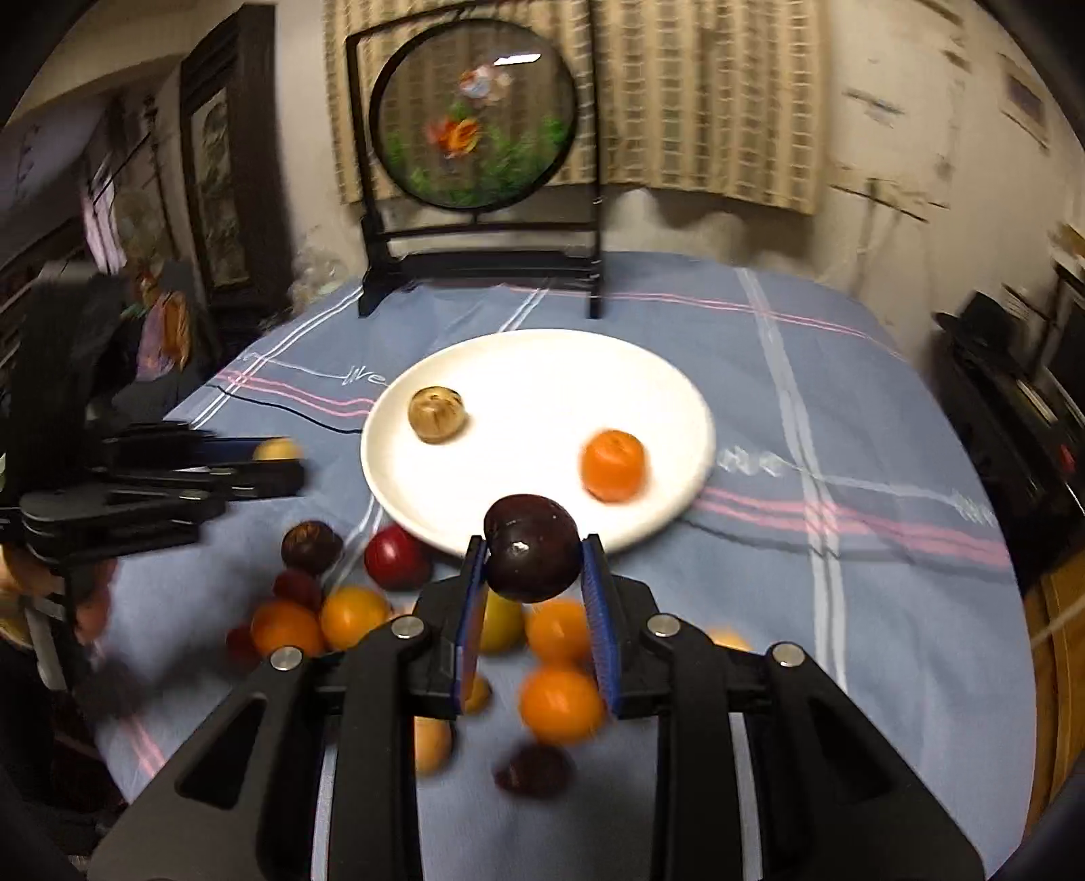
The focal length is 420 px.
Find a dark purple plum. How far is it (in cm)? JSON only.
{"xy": [533, 547], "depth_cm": 11.1}
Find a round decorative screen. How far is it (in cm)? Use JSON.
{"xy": [477, 112], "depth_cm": 41.5}
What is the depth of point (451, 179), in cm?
48.7
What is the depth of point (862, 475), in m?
0.259
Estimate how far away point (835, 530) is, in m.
0.227
